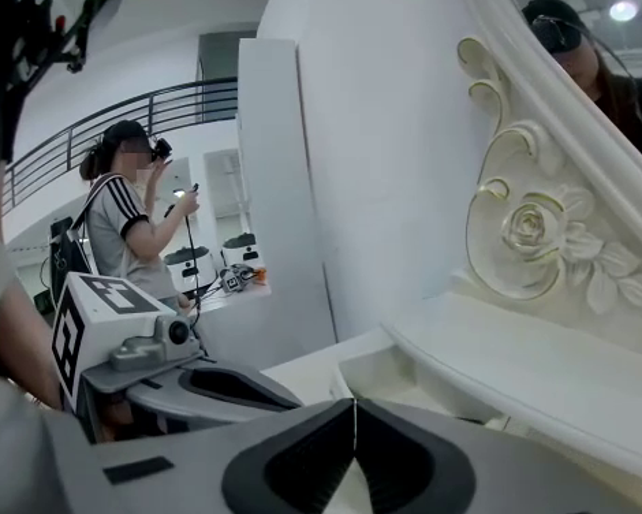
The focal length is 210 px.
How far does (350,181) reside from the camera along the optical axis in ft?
1.832

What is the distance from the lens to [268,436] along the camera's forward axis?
0.056 meters

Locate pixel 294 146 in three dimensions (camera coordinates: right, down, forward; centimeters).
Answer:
(-11.4, -44.0, 81.3)

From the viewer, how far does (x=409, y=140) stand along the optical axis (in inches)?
13.08

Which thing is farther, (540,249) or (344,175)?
(344,175)

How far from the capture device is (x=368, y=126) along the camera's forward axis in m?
0.436

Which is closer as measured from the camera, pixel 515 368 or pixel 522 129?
pixel 515 368

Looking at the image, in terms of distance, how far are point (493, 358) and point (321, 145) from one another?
2.485ft

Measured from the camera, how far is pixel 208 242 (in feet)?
8.724

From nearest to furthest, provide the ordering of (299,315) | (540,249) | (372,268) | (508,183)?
(540,249) < (508,183) < (372,268) < (299,315)

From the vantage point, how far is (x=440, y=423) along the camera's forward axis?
5.5cm

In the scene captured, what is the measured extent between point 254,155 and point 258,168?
2.19 inches

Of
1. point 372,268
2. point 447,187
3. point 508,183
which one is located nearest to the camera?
point 508,183

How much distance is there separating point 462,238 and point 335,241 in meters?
0.495

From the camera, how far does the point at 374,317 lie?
557mm

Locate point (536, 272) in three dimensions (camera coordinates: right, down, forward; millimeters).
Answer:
(204, 6, 135)

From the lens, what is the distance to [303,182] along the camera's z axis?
83.9 cm

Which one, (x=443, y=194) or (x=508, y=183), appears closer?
(x=508, y=183)

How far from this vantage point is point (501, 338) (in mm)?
132

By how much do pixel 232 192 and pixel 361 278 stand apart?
2983 millimetres

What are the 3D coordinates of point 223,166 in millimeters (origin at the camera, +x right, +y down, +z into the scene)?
(-1405, -1313, 2875)

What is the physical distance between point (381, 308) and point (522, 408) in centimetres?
45.1

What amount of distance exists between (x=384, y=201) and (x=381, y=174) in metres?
0.059
